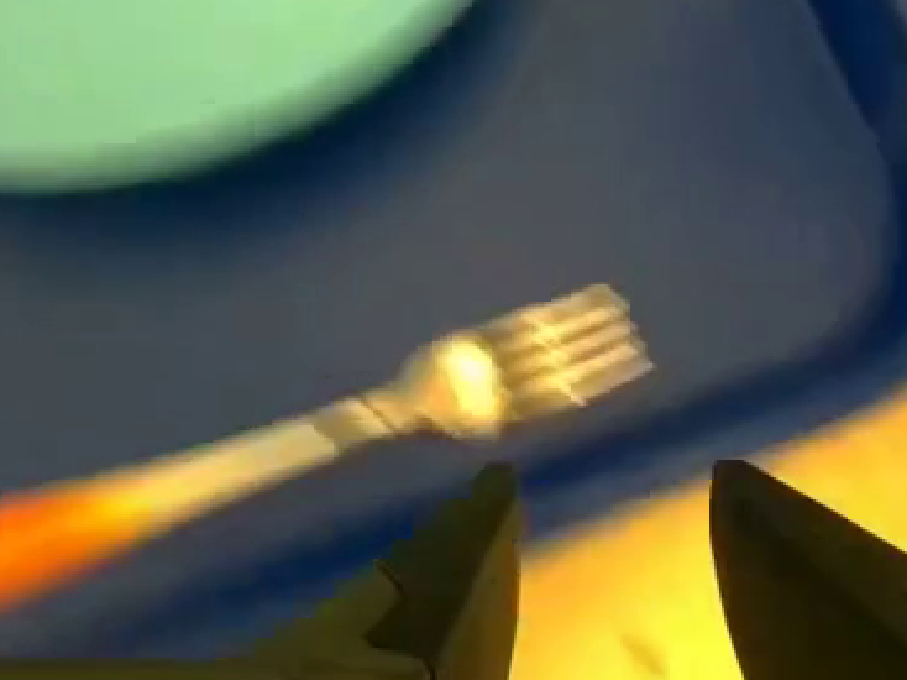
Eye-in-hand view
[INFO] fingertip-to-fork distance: 11 cm.
